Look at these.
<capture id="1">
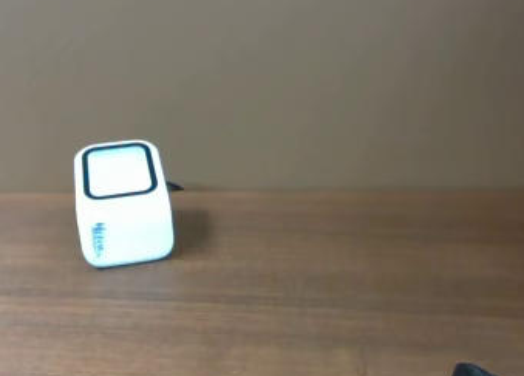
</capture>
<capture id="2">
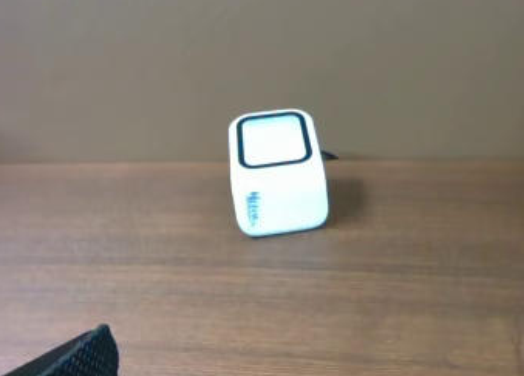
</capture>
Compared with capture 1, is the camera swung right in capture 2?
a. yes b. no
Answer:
b
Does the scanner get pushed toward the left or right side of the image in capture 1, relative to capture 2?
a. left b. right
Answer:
a
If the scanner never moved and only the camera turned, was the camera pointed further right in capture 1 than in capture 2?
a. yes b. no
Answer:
a
